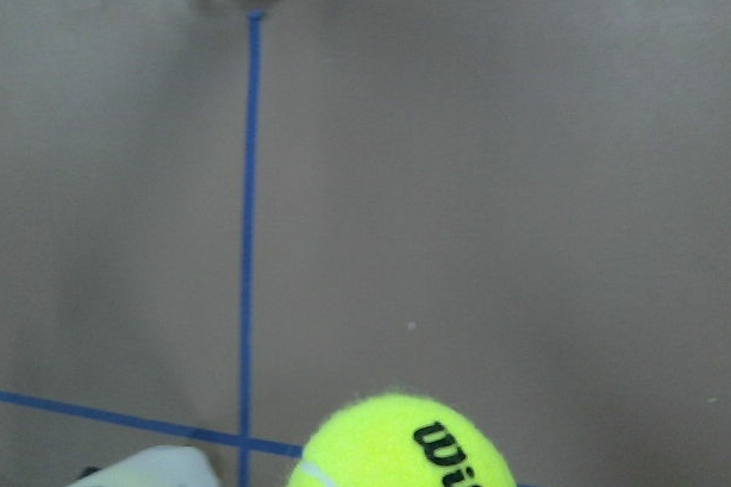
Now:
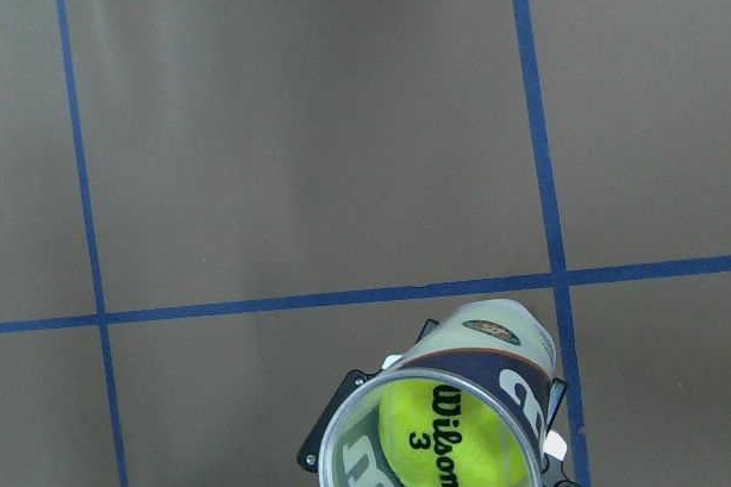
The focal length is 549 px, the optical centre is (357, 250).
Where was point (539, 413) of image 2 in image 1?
out of view
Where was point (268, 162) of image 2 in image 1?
[75, 281]
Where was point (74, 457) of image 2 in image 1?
out of view
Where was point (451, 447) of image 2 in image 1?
out of view
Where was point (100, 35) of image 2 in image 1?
out of view
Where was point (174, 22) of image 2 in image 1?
[25, 143]
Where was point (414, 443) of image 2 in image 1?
out of view
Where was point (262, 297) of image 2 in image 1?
[51, 392]
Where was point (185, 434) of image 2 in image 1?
out of view
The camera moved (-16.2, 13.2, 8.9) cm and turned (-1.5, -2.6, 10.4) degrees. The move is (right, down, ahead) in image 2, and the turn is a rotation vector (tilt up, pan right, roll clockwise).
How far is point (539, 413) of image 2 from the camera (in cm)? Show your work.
In image 1: out of view, so can't triangulate
Depth ≈ 19.1 cm
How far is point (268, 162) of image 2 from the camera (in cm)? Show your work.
In image 1: (75, 281)
Lens distortion: small
Without the rotation = (75, 281) rotated by (1.5, 2.6, -10.4) degrees = (115, 313)
Disparity in x = 115 − 268 = -153 px
Pixels from centre = 115 − 357 = -242 px
Depth = (focal length × move right − pixels from centre × move ahead) / disparity = (549 × (-16.2) − (-242) × 8.9) / (-153) = (-8893.8 − (-2153.8)) / (-153) = -6740 / (-153) = 44.1 cm
